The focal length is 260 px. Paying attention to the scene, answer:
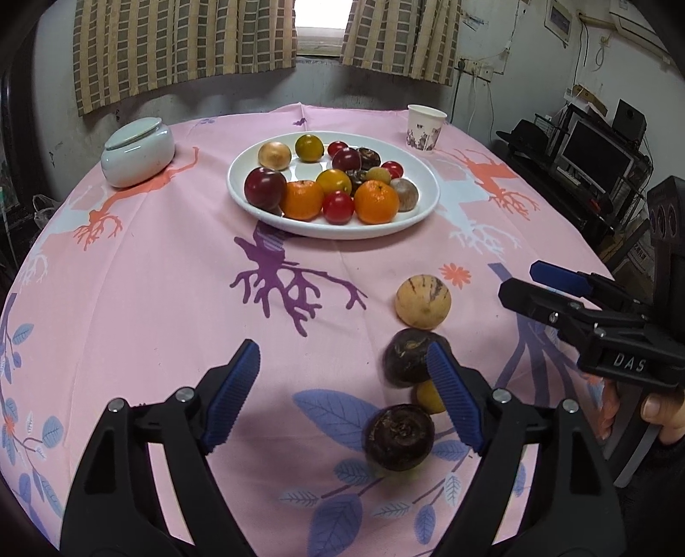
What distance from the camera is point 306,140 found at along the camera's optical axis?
330 mm

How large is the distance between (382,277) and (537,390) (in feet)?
0.576

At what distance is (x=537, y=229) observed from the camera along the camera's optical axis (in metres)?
0.307

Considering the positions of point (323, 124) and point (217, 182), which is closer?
point (217, 182)

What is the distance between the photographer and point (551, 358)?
0.594 feet

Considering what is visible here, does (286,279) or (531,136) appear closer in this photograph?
(286,279)

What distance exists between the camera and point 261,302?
0.197 meters

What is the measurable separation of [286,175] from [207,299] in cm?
20.2

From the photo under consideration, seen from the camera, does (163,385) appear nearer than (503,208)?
Yes

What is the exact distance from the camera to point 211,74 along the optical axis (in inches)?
24.52

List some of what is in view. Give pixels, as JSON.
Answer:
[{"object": "bright window", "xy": [319, 19]}]

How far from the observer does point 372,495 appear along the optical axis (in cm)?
11.5

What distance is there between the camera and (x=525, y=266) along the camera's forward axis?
0.257 m

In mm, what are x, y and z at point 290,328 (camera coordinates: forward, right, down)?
(187, -38, 41)

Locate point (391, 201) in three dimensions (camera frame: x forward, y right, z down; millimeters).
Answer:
(249, 48, -69)

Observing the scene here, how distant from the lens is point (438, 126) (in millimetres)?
384

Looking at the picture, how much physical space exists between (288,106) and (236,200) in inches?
17.17

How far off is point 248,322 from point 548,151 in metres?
1.541
